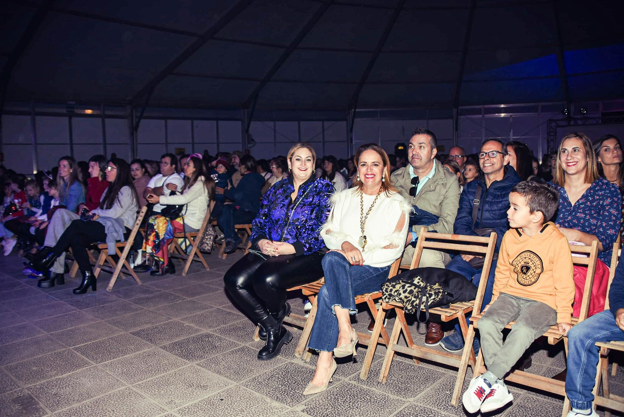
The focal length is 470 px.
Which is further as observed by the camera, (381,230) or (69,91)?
(69,91)

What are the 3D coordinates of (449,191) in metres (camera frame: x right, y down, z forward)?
(1.12, -0.14, 3.80)

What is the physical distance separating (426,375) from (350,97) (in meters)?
15.8

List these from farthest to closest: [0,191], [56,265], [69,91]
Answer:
[69,91]
[0,191]
[56,265]

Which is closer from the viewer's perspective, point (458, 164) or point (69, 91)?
point (458, 164)

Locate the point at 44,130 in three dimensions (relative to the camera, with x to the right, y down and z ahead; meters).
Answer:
(-8.27, -2.40, 14.44)

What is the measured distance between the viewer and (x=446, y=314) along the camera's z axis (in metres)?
2.76

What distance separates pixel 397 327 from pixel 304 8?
11506 mm

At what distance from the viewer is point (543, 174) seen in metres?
7.70

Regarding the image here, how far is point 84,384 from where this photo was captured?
3051 millimetres

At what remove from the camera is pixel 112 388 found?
9.78ft

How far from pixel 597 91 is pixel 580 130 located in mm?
1608

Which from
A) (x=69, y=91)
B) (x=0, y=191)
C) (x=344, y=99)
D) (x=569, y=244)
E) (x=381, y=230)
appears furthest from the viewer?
(x=344, y=99)

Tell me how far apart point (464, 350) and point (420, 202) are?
142 cm

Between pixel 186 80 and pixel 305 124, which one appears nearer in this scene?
pixel 186 80

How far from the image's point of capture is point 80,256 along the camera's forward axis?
17.6 ft

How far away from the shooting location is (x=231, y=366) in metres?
3.27

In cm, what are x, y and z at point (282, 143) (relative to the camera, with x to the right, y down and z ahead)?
(-116, -257, 1859)

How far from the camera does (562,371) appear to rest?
3.03 meters

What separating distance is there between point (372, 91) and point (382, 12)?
165 inches

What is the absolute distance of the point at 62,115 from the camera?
14.8 m

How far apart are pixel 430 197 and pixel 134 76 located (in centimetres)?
1231

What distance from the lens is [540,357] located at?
3.36m
